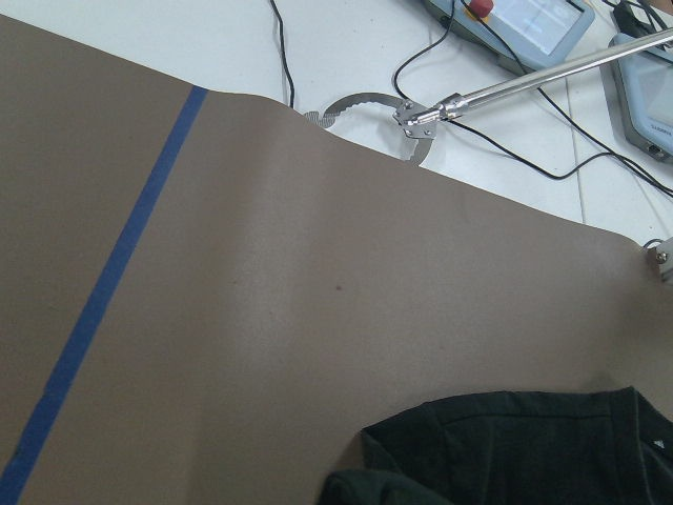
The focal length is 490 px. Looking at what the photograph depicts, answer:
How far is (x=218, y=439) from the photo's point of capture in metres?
0.23

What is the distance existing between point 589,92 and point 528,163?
0.21 metres

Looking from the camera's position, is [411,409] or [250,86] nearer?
[411,409]

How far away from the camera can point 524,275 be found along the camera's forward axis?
341 millimetres

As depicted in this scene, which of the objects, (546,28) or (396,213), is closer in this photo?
(396,213)

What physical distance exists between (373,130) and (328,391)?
0.33m

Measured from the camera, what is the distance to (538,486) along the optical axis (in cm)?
26.6

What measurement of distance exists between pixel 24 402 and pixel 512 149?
1.737 ft

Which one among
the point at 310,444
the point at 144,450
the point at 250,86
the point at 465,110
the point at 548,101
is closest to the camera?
the point at 144,450

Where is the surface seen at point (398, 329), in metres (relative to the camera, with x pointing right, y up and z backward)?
(0.036, -0.044, -0.291)

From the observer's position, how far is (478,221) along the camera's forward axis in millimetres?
352

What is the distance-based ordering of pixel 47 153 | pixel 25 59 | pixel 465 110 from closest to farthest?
pixel 47 153 < pixel 25 59 < pixel 465 110

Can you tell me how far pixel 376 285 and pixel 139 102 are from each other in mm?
190

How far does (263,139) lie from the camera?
1.071ft

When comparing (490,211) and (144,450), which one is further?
(490,211)

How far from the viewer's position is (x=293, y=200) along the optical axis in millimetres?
312

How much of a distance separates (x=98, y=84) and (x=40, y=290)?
5.59 inches

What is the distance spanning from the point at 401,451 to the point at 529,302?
14.5 centimetres

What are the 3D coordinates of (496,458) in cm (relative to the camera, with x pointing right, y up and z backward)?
(8.7, -11.0, -26.6)

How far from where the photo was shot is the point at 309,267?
29.2 cm

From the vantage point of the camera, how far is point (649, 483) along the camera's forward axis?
11.29 inches

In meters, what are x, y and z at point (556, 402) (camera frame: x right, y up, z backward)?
(0.131, -0.088, -0.292)

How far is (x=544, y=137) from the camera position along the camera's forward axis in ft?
1.97
